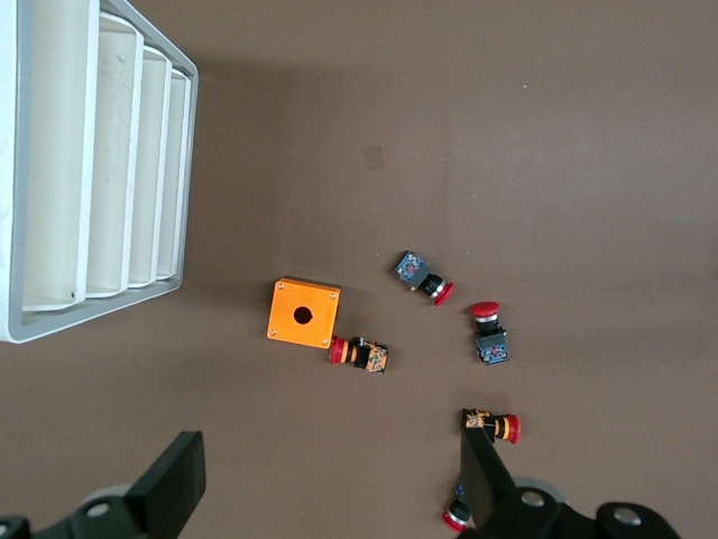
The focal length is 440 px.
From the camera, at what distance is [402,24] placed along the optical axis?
54.1 centimetres

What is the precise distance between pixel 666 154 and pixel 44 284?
71.2 cm

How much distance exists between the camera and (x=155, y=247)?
475mm

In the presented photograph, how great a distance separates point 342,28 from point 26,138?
382 millimetres

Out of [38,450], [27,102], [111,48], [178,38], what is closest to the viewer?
[27,102]

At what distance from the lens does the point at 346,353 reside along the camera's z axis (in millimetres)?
562

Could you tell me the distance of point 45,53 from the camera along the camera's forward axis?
32.6cm

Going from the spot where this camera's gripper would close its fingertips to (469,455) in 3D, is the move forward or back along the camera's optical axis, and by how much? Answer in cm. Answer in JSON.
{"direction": "back", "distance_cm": 2.8}

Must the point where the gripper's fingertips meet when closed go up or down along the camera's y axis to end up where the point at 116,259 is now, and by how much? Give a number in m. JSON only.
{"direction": "up", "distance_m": 0.076}

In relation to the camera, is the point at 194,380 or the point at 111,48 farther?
the point at 194,380

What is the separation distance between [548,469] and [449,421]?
162 millimetres

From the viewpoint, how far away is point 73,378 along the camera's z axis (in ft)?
1.945

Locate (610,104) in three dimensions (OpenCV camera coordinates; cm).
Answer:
(32.0, -21.8, 55.5)

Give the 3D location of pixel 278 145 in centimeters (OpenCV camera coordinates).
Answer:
(-10.8, -16.6, 55.8)

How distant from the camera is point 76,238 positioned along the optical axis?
36.4cm

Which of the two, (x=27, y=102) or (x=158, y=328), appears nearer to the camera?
(x=27, y=102)

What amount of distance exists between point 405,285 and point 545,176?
23.2 centimetres

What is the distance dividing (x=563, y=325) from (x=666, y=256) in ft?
0.540

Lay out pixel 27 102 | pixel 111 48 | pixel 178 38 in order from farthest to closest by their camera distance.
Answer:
1. pixel 178 38
2. pixel 111 48
3. pixel 27 102

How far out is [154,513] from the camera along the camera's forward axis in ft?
0.376

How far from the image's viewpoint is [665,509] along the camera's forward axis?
62.5 cm

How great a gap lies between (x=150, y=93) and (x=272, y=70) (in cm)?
16.5

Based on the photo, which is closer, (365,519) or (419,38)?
(419,38)

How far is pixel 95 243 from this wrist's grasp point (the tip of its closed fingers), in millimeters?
344

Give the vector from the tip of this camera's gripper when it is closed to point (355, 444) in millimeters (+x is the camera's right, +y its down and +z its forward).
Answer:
(0, 175, 443)

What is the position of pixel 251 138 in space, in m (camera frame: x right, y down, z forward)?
(-0.142, -0.174, 0.557)

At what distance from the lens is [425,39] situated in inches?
21.39
